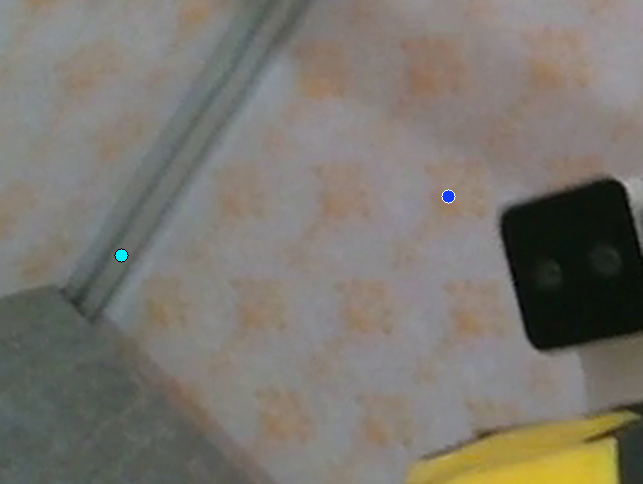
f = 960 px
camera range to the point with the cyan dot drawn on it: 85.2 centimeters
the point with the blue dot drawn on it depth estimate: 73.1 centimeters
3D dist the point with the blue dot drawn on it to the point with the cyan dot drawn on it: 29.3 centimeters
